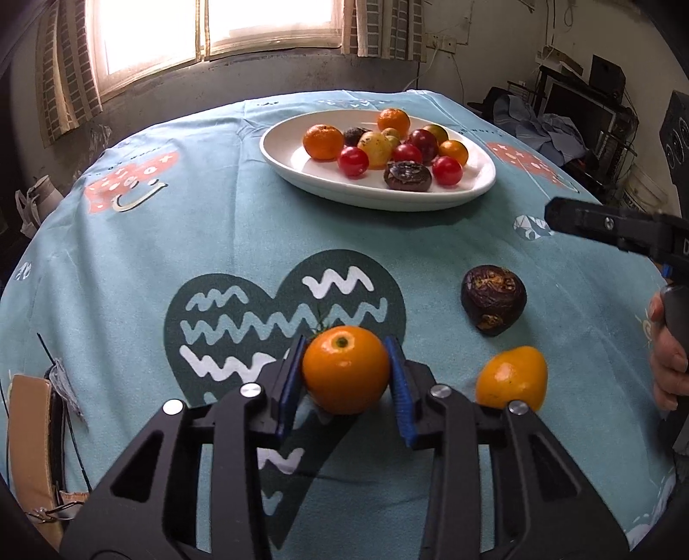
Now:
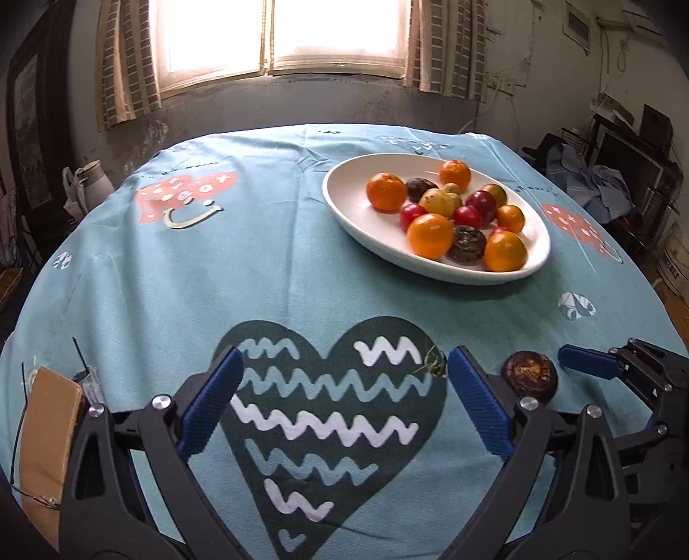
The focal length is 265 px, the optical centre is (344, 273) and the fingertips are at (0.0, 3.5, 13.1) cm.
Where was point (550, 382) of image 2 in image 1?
[517, 290]
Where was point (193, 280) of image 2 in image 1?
[142, 252]
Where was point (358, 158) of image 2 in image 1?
[294, 118]
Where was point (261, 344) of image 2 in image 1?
[210, 295]
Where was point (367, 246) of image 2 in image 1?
[308, 189]
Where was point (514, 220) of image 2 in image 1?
[457, 153]
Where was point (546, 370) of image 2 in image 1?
[510, 280]
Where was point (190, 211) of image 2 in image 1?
[136, 192]
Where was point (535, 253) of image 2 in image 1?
[481, 178]
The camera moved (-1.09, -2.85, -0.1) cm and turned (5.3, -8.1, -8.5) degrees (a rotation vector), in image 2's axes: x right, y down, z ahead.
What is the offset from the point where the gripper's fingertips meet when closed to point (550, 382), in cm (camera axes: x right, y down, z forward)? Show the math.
In image 1: (517, 290)
Lens distortion: too large to triangulate
Depth by eye ≈ 11.6 cm
Right of the camera ≈ 12.7 cm
Down from the camera ≈ 6.7 cm
From the fingertips = (right, down, depth) - fingertips = (12.7, 6.7, 11.6) - (0.0, 3.5, 13.1) = (12.7, 3.2, -1.5) cm
Is that point where the fingertips would close? no
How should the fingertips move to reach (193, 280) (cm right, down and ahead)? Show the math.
In image 1: (142, 252)
Lens distortion: too large to triangulate
Depth by eye ≈ 19.2 cm
Right of the camera ≈ -12.4 cm
Down from the camera ≈ 0.6 cm
From the fingertips = (right, down, depth) - fingertips = (-12.4, 0.6, 19.2) - (0.0, 3.5, 13.1) = (-12.4, -2.9, 6.1) cm
Is that point where the fingertips would close? no
